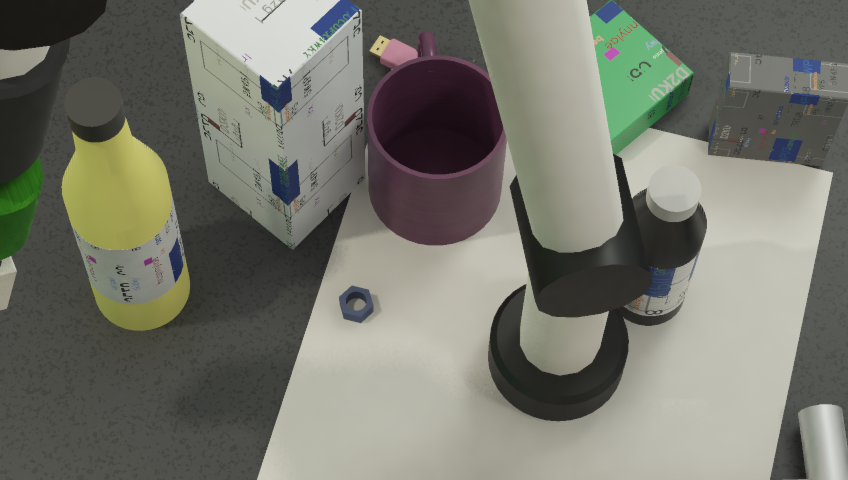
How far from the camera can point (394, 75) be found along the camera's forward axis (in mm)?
1205

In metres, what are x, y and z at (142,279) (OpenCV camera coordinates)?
(-0.166, 0.023, 1.161)

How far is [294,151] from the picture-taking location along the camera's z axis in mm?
1147

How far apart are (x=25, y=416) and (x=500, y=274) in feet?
1.005

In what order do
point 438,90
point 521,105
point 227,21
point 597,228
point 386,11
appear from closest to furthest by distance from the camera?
point 521,105 → point 597,228 → point 227,21 → point 438,90 → point 386,11

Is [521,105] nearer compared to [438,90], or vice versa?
[521,105]

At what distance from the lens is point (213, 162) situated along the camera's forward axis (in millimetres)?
1235

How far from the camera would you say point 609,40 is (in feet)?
4.227

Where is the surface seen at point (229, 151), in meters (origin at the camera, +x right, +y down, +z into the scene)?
(-0.118, -0.054, 1.198)

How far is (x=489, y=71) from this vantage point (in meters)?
0.881

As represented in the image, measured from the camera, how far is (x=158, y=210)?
3.637 ft

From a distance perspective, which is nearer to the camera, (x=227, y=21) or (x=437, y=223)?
(x=227, y=21)

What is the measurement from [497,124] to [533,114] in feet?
1.115

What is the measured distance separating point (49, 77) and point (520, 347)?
47.0 cm

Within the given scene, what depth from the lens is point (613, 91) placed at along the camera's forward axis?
4.171 ft

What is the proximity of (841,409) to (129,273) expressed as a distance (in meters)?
0.433

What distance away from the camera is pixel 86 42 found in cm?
131.7
